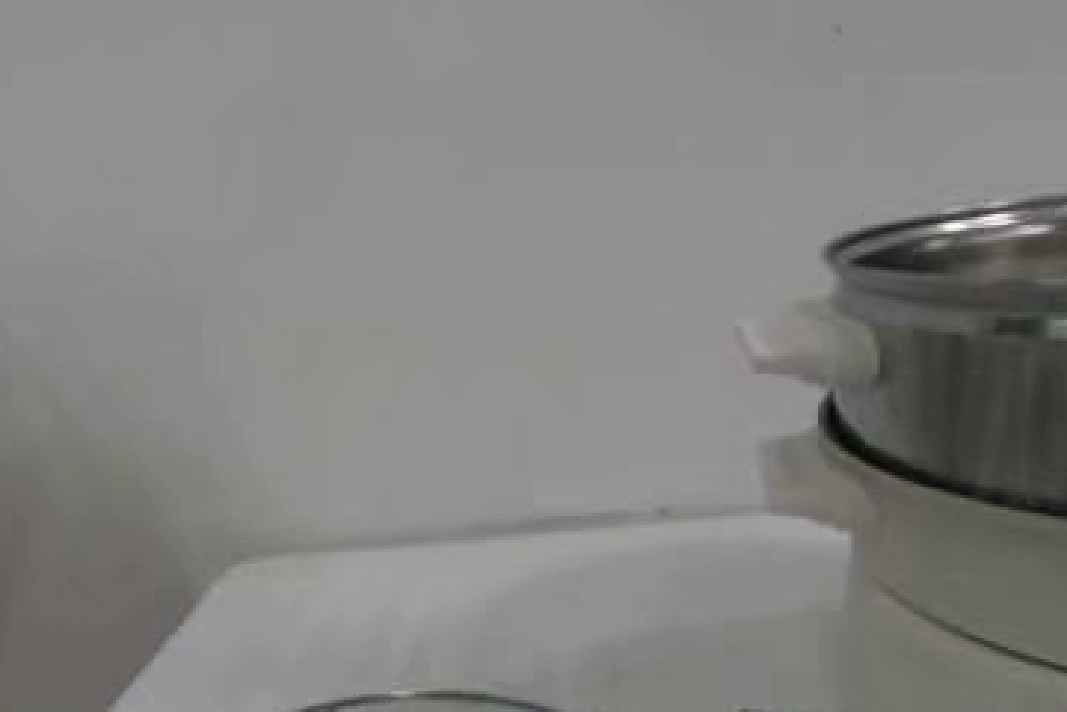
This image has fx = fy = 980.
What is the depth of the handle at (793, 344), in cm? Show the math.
Real size ≈ 5.2 cm
Endpoints: (742, 344), (878, 344)
Apparent size = 878 - 742 = 136 px
Depth = focal length * real size / apparent size = 980 * 5.2 / 136 = 37.5 cm
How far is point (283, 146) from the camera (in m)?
0.676
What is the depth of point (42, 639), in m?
0.829
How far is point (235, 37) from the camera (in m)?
0.654
